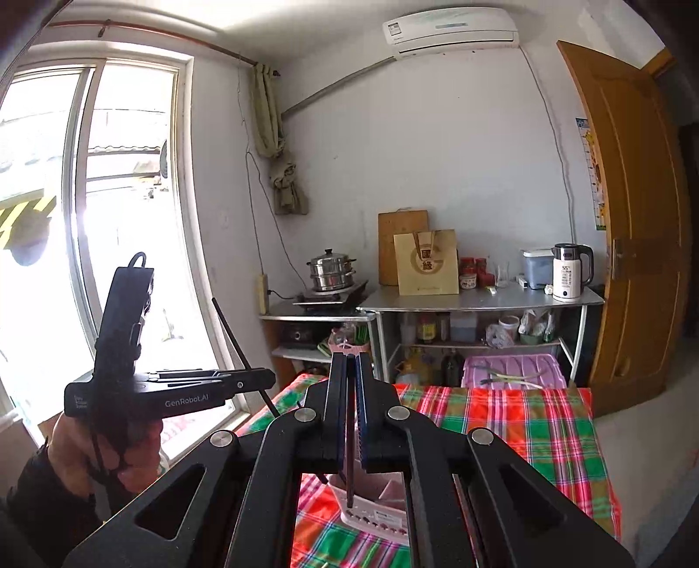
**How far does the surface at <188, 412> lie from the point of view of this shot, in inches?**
5.3 in

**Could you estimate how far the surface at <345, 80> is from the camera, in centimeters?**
139.2 cm

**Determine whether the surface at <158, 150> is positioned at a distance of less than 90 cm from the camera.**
no

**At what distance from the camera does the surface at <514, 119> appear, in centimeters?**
107.9 cm

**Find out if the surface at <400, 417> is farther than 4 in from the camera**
no

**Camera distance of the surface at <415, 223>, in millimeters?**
1495 mm

